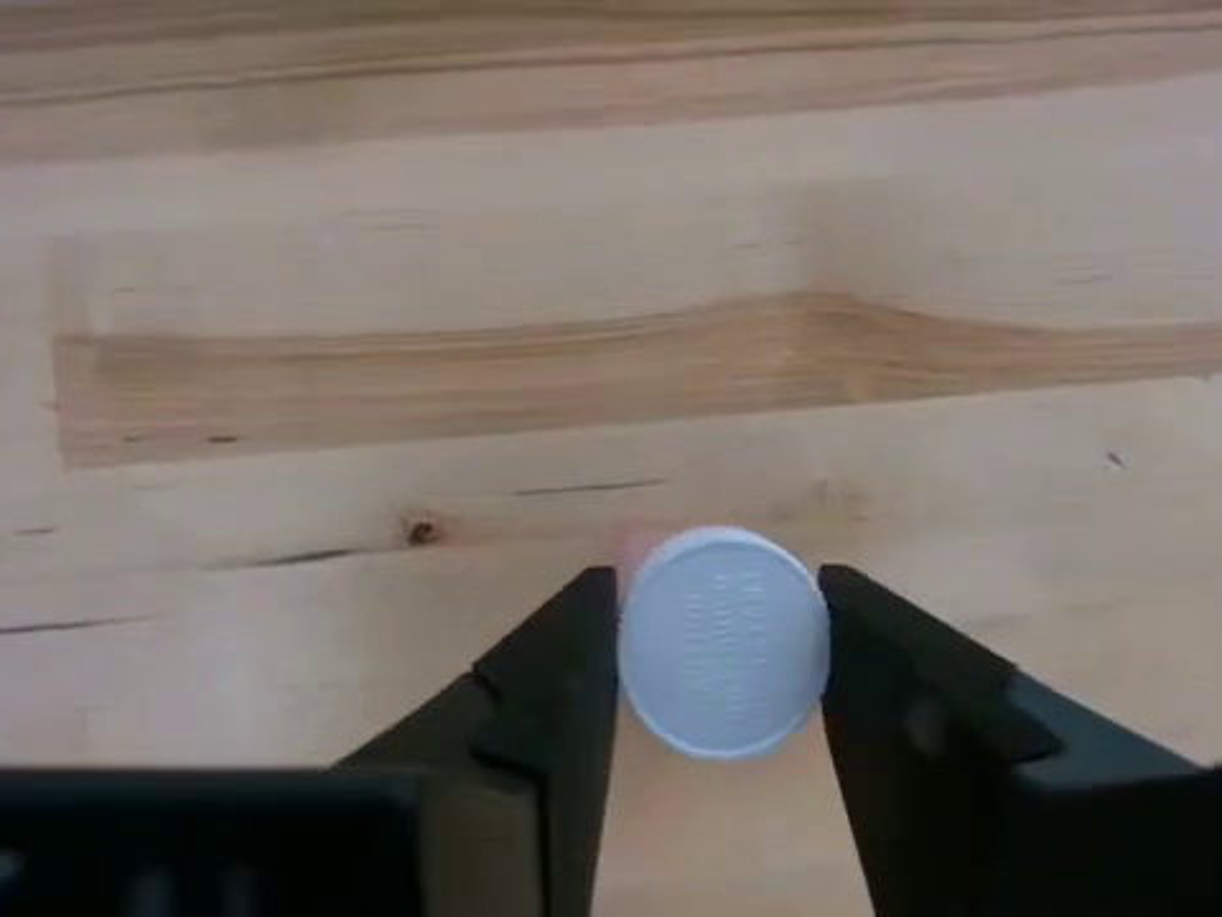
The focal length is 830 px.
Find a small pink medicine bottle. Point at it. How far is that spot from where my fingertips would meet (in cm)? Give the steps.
Where the fingertips would meet: pixel (726, 609), depth ~ 11.0 cm
Small pink medicine bottle: pixel (716, 650), depth ~ 9.6 cm
Ahead = object depth - fingertip depth = 9.6 - 11.0 = -1.4 cm
Right of the fingertips ~ -0.2 cm
Down from the fingertips ~ 0.3 cm
Total distance = sqrt(ahead**2 + right**2 + down**2) = sqrt((-1.4)**2 + (-0.2)**2 + 0.3**2) = 1.4 cm
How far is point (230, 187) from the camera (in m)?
0.154
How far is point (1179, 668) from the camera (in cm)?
16.4
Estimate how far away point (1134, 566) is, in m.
0.164
